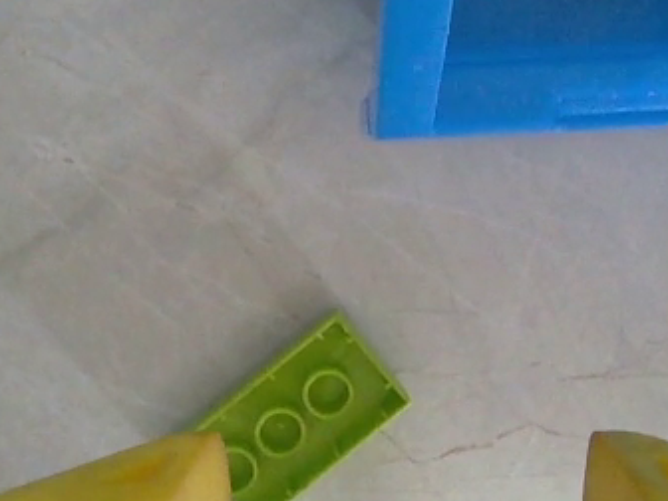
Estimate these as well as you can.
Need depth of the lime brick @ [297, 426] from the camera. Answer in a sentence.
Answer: The lime brick @ [297, 426] appears at a camera distance of 21.3 cm.
